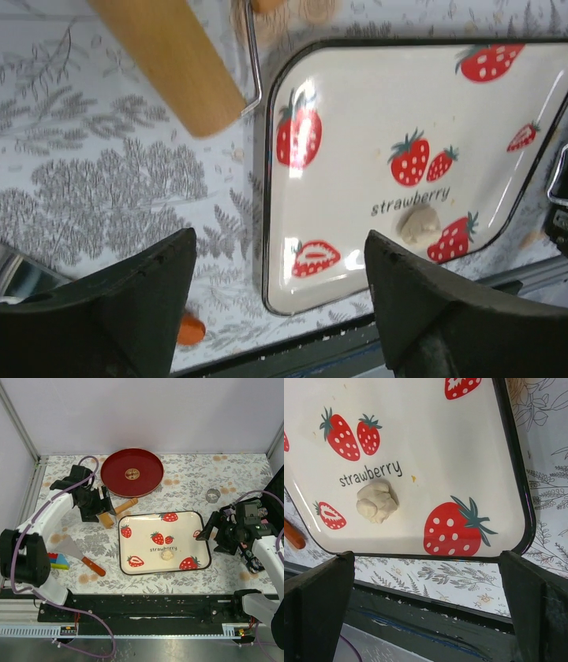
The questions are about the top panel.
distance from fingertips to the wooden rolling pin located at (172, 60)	102 millimetres
